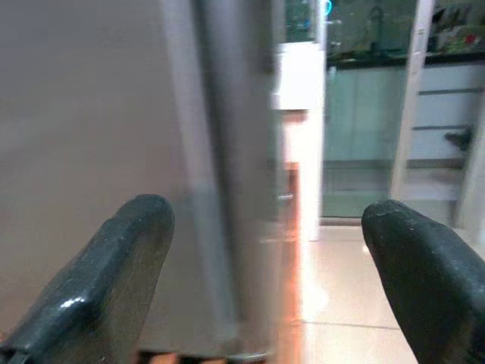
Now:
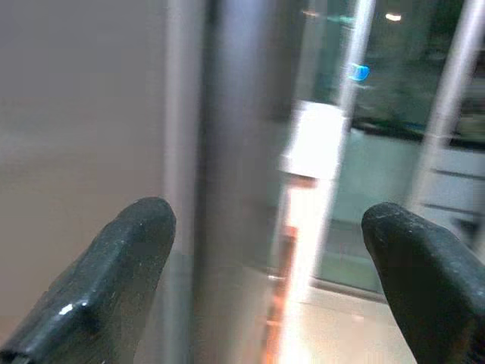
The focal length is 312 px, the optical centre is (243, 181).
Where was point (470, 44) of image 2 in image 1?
out of view
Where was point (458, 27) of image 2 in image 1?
out of view
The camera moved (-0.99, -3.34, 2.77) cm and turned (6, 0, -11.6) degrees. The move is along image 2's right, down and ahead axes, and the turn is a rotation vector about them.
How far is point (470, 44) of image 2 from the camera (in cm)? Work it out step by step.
Same point in image 1: out of view, so can't triangulate
Depth by eye ≈ 105.0 cm
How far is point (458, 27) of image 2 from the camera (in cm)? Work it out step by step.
Same point in image 1: out of view, so can't triangulate
Depth by eye ≈ 104.1 cm
